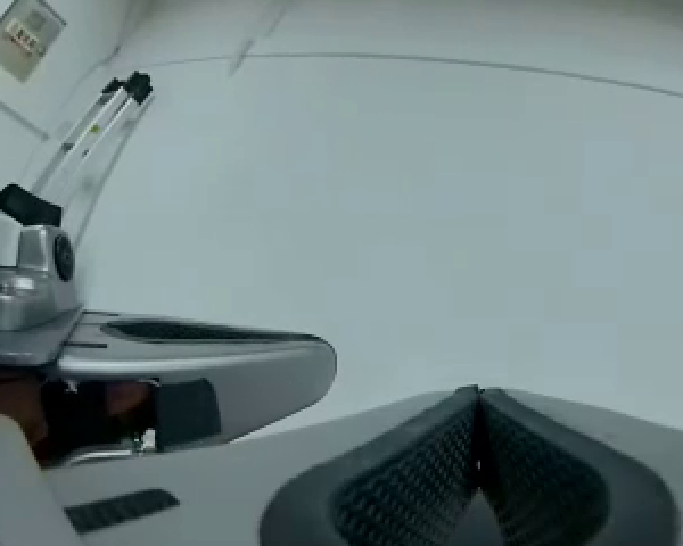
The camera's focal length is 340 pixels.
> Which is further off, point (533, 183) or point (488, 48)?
point (488, 48)
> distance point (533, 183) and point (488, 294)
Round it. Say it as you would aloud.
forty centimetres
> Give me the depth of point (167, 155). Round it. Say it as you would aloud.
one hundred seventy-three centimetres
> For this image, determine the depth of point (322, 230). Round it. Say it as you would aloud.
one hundred twenty-three centimetres
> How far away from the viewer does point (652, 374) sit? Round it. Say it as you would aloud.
sixty-nine centimetres
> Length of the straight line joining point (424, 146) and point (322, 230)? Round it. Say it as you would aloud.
forty-seven centimetres
